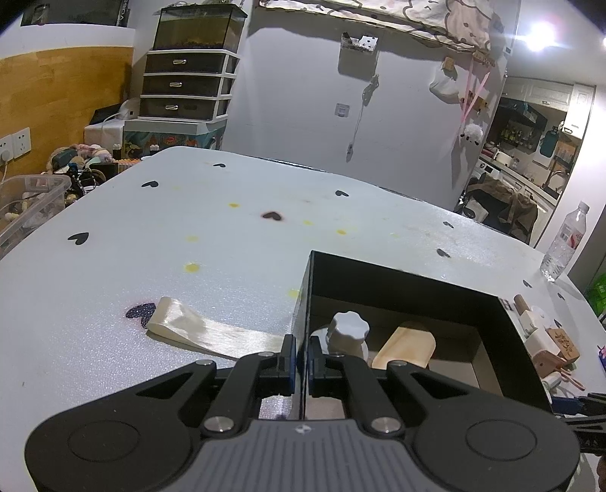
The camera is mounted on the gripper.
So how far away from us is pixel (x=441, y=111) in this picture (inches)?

37.6in

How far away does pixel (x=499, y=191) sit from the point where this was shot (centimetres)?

103.8cm

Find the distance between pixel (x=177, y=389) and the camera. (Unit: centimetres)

7.9cm

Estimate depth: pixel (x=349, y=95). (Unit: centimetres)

97.8cm

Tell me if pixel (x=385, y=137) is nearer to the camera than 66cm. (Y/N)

N

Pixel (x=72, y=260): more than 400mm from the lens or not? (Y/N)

N

